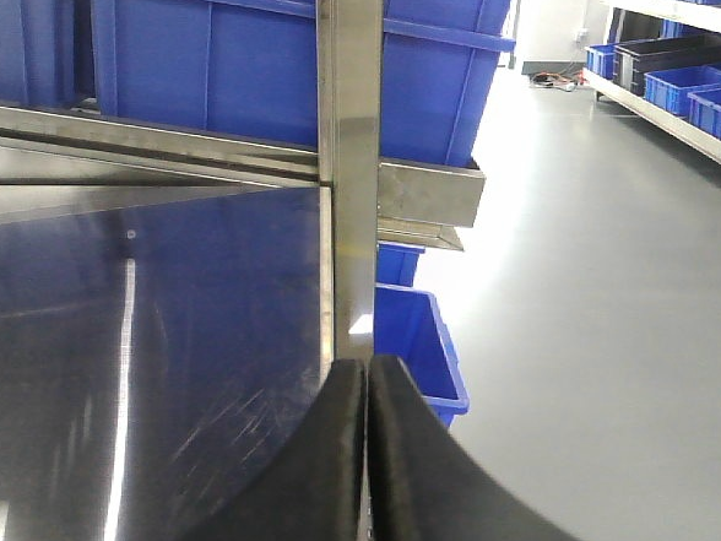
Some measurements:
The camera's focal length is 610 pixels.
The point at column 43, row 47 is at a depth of 66.9 cm.
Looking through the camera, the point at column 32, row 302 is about 43.1 cm away.
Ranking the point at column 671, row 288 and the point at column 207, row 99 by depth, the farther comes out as the point at column 671, row 288.
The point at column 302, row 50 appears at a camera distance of 67.3 cm.
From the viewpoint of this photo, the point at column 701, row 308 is 196.1 cm away.
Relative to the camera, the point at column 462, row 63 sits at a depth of 69.1 cm.
